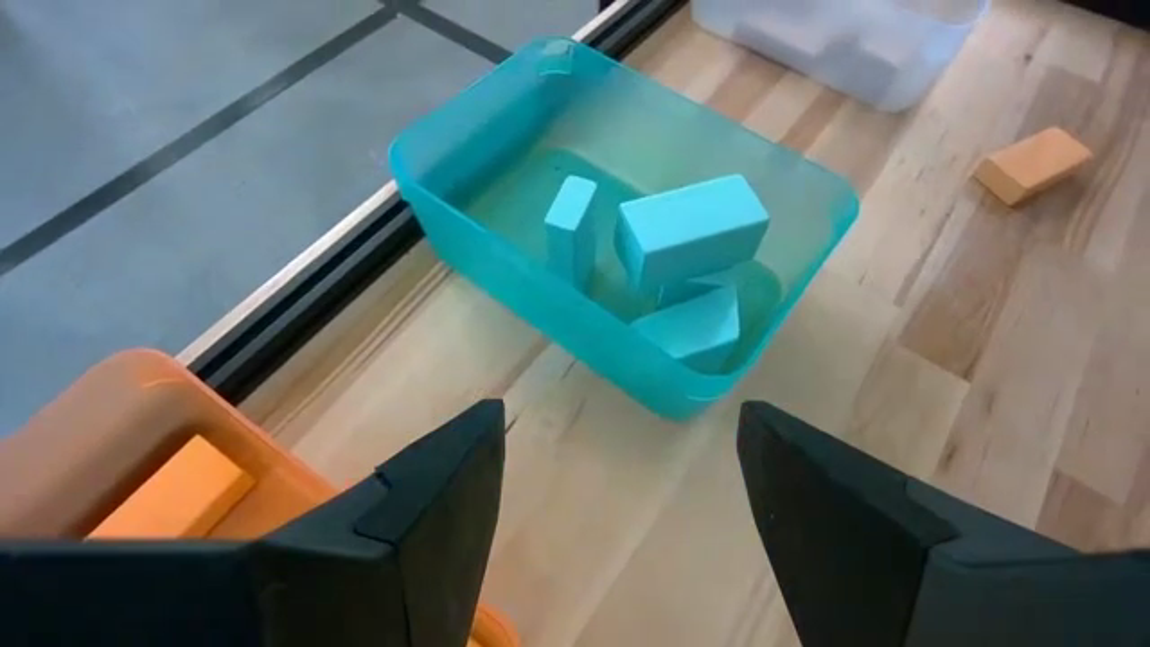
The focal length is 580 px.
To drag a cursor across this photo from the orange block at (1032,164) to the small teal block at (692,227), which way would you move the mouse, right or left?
Left
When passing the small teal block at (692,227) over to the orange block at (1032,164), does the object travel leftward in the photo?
No
